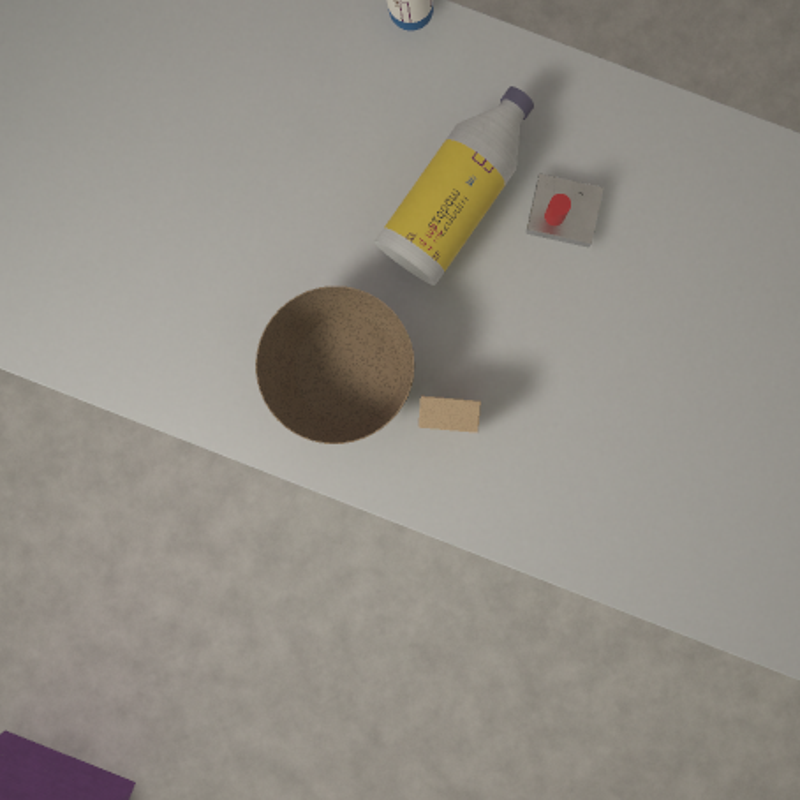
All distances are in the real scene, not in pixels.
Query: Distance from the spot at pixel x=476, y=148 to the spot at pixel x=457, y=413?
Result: 0.238 m.
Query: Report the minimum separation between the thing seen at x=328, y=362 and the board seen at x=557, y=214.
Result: 0.156 m.
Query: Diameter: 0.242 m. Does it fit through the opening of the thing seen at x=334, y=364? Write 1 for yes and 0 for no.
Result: 0
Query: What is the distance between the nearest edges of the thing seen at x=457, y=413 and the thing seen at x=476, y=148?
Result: 0.106 m.
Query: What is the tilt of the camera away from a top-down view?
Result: 5°.
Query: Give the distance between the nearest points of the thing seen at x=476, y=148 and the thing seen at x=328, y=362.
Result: 0.044 m.
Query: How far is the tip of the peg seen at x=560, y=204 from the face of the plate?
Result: 0.040 m.
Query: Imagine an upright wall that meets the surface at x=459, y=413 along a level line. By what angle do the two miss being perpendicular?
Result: 0°.
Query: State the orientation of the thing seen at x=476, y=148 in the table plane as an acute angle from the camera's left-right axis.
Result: 55°.
